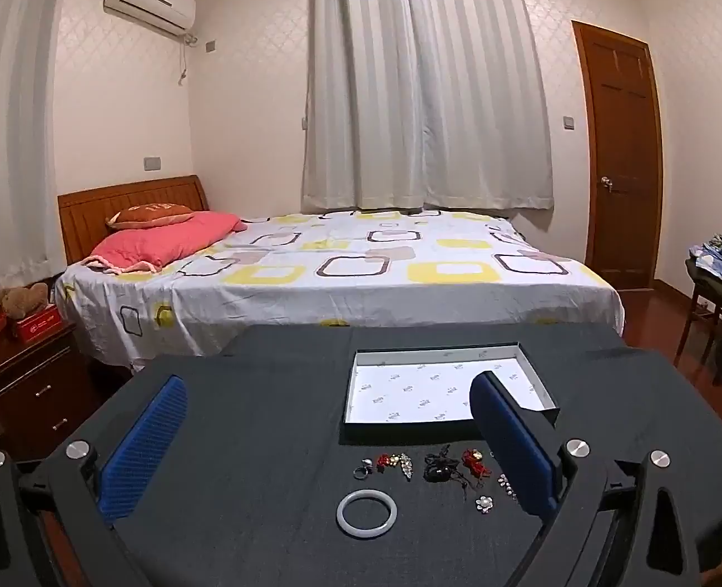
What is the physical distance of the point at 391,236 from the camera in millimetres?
1479

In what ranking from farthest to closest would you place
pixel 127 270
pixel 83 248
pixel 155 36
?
pixel 155 36 → pixel 83 248 → pixel 127 270

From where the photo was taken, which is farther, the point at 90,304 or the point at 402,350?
the point at 90,304

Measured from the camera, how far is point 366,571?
0.268 meters

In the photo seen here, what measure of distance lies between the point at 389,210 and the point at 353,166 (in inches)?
14.49

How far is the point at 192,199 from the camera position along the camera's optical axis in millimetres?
2209

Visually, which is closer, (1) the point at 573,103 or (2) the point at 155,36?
(2) the point at 155,36

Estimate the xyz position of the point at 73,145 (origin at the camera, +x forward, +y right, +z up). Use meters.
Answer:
(1.137, -1.420, 0.737)

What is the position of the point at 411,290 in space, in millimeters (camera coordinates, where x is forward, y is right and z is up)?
(871, 130, 8)

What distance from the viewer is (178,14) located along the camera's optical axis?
1516mm

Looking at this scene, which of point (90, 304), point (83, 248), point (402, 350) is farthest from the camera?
point (83, 248)

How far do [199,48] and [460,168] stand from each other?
215.9 cm

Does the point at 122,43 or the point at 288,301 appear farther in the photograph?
the point at 122,43

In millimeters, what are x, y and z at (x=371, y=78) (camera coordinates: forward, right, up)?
(1867, 97, 1354)

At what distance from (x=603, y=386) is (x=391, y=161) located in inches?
73.90

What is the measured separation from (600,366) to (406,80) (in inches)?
77.28

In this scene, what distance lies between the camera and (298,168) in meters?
2.216

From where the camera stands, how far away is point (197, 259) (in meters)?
1.288

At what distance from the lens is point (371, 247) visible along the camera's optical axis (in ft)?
4.346

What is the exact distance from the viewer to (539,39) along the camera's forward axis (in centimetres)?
166.5

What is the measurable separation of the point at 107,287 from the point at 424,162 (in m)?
1.890

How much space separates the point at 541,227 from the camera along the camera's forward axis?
2137mm

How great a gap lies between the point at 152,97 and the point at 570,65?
9.584 ft
